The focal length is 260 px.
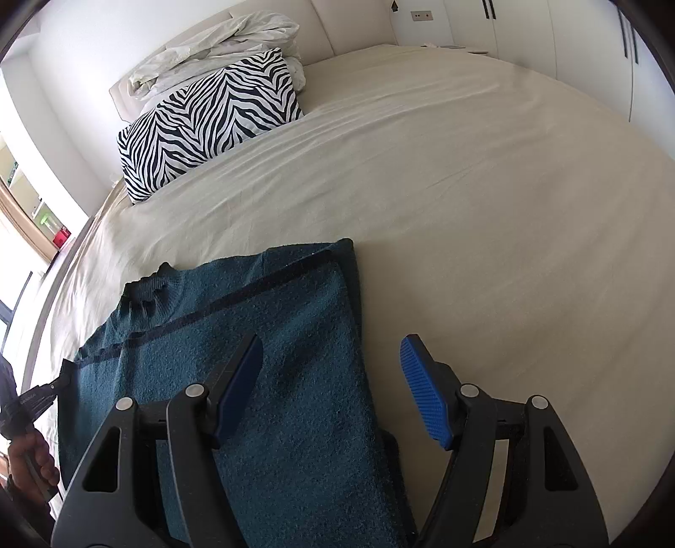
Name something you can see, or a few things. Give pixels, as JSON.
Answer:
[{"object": "crumpled white duvet", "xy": [220, 55]}]

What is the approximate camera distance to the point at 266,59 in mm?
502

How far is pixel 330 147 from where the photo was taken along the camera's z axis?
1.111 ft

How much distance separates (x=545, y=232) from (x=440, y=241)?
0.098m

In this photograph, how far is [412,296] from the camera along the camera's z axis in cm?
17.4

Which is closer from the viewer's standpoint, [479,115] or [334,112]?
[479,115]

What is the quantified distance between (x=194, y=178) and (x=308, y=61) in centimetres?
122.7

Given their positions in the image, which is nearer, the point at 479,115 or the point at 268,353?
the point at 268,353

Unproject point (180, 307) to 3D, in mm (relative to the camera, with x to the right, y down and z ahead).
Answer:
(-154, 39, 241)

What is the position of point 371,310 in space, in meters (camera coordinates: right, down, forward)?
(0.030, 0.027, 0.179)

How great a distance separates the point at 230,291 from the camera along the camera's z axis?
0.741ft

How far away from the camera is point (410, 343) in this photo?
0.339 ft

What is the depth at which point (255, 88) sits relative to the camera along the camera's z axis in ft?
1.649

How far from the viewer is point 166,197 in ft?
1.624

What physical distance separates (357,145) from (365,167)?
0.061m

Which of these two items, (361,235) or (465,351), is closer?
(465,351)

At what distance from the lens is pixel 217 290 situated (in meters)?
0.234

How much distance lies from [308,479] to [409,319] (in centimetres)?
11.7
